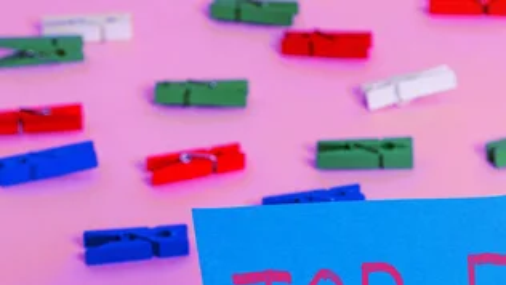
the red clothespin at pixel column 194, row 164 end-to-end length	0.034 metres
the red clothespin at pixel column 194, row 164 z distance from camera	0.673 metres
